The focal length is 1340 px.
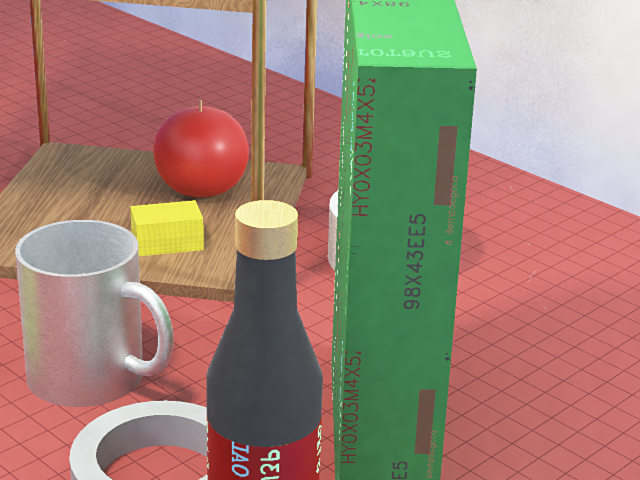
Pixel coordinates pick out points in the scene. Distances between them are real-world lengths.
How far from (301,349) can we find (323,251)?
437 millimetres

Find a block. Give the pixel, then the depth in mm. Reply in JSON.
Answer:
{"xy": [167, 227], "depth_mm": 1060}

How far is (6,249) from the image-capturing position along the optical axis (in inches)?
42.08

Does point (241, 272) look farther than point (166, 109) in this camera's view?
No

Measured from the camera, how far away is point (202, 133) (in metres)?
1.119

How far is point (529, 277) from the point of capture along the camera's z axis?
1.076 metres

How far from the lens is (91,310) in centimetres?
86.7

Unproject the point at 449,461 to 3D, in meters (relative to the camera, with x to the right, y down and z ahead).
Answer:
(0.083, 0.142, 0.858)

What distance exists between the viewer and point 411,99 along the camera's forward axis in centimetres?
66.4

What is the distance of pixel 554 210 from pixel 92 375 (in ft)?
1.572

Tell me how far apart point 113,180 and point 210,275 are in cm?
19.4

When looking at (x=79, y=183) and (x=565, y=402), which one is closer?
(x=565, y=402)

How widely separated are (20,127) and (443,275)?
28.10 inches

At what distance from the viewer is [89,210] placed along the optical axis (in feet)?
3.722

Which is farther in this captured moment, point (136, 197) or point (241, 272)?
point (136, 197)

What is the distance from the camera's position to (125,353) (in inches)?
35.37

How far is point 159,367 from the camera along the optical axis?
88.5 cm

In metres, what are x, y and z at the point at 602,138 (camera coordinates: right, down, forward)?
(0.269, -0.097, 1.277)
